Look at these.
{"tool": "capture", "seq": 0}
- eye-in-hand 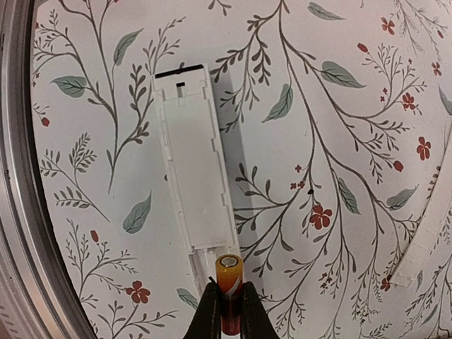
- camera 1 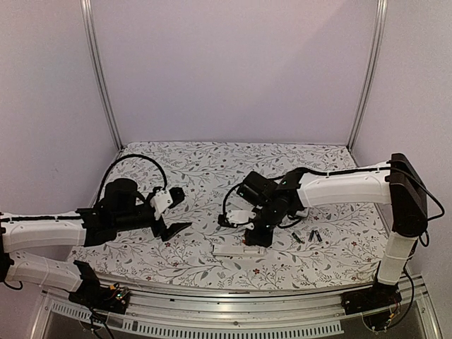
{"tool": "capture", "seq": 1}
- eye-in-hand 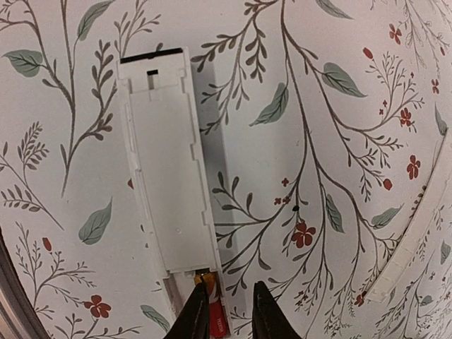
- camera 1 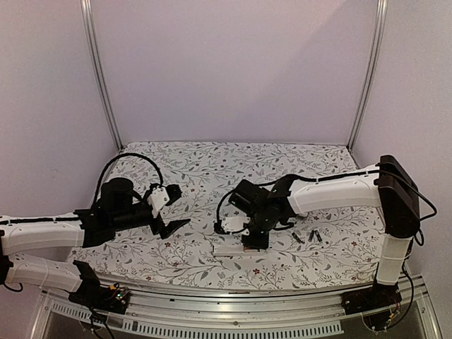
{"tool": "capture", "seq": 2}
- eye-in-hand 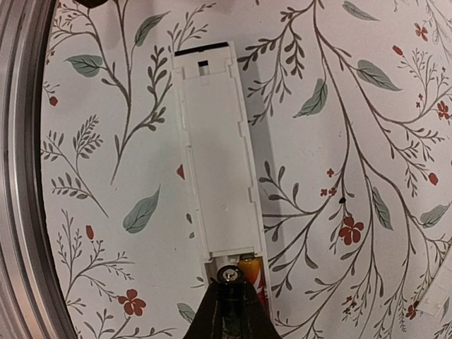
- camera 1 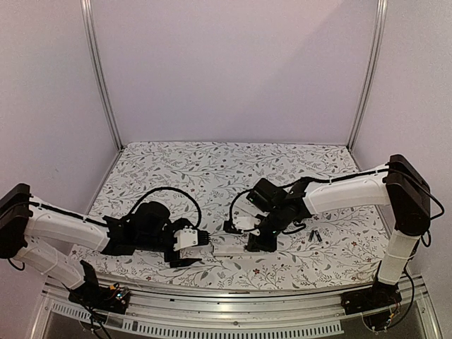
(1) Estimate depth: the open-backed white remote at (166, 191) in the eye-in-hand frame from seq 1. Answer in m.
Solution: approximately 0.089 metres
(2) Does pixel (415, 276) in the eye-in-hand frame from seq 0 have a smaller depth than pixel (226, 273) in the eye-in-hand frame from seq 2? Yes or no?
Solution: no
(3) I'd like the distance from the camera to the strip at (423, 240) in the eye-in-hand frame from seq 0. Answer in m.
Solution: approximately 0.136 metres
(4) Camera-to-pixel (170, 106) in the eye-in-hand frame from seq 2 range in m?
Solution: approximately 0.120 metres
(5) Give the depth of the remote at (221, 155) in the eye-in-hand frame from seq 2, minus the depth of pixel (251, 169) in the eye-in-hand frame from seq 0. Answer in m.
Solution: -0.041 metres
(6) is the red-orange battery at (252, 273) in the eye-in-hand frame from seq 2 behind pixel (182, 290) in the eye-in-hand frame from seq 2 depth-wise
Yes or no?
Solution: no
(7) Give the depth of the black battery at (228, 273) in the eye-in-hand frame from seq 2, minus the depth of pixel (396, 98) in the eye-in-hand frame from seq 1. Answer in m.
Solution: -0.035 metres
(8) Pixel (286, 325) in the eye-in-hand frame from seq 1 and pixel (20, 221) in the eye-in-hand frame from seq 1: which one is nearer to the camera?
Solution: pixel (286, 325) in the eye-in-hand frame from seq 1
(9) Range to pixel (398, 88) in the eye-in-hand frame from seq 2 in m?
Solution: approximately 0.113 metres
